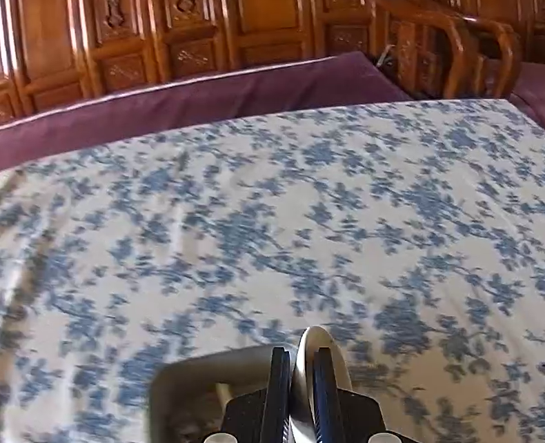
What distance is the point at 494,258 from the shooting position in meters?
0.415

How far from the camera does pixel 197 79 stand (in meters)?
1.205

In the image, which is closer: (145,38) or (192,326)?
(192,326)

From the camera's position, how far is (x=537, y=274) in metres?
0.390

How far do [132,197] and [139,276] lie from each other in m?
0.159

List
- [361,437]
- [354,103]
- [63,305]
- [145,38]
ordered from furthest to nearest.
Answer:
[145,38], [354,103], [63,305], [361,437]

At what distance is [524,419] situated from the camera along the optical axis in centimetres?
27.2

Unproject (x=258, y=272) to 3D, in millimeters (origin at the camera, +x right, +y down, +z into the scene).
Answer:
(-14, 52, 427)

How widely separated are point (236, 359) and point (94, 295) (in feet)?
0.670

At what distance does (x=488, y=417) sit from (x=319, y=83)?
97.6cm

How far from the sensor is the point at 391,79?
113.7 cm

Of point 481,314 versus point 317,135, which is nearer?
point 481,314

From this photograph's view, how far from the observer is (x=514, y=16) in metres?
1.230

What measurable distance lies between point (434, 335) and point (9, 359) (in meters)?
0.421

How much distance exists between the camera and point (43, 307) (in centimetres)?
41.1

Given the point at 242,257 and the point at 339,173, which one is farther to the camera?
the point at 339,173

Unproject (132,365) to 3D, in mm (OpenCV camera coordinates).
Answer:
(-128, 127, 352)

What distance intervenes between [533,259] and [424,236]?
0.131 meters

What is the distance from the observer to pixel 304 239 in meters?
0.463

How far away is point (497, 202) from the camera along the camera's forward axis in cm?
48.8

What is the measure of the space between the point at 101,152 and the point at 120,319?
14.81 inches

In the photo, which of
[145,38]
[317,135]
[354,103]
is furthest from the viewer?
[145,38]

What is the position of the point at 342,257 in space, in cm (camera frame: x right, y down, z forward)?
(7.2, 3.7, 43.5)
